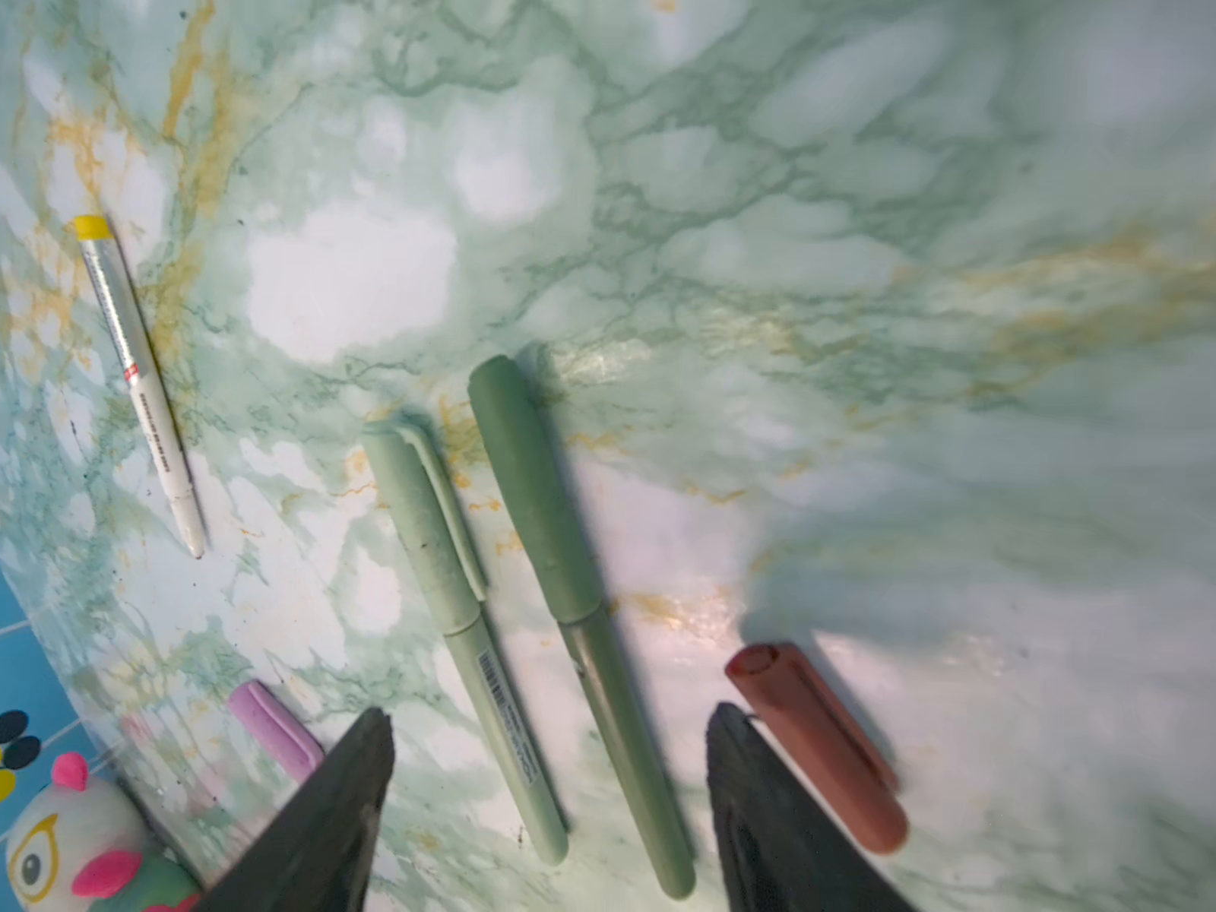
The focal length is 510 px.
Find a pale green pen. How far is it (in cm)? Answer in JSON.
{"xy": [416, 492], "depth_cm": 13.3}
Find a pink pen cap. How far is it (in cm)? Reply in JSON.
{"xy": [289, 742], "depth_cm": 23.1}
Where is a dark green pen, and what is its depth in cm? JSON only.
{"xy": [532, 492], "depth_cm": 11.1}
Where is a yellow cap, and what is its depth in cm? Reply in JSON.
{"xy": [91, 229], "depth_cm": 17.7}
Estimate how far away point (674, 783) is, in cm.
7.4
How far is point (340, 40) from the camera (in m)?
0.113
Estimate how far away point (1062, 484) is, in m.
0.076
